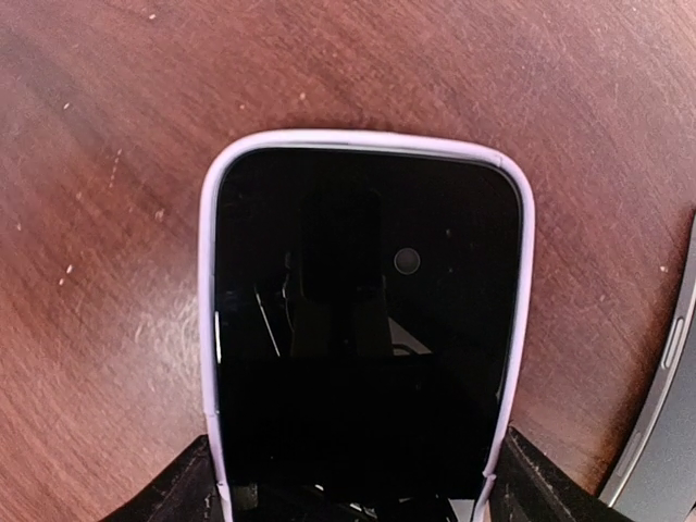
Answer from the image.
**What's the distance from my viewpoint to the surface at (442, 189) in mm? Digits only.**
80

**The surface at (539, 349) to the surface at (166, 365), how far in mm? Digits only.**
104

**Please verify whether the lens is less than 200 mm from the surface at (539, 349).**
yes

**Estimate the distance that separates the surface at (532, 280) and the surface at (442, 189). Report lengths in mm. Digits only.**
36

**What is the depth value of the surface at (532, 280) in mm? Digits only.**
89

